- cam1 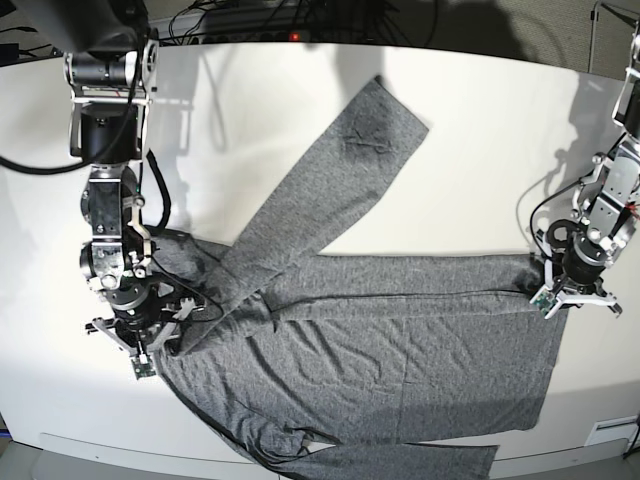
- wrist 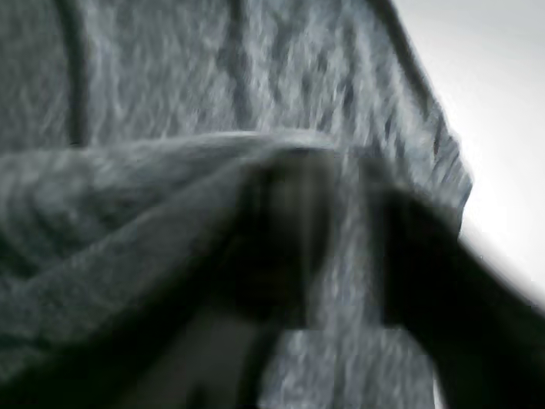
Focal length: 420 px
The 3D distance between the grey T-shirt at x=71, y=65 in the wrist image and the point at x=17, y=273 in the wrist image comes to 0.099 meters.
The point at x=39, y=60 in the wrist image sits 0.207 meters from the camera.
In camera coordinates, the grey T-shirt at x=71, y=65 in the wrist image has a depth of 0.207 meters.
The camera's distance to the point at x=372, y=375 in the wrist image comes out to 0.181 meters.
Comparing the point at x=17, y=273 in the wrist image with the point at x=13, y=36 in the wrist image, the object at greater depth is the point at x=13, y=36 in the wrist image.
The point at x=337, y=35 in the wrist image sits 0.234 meters from the camera.
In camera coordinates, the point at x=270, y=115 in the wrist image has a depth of 0.214 meters.
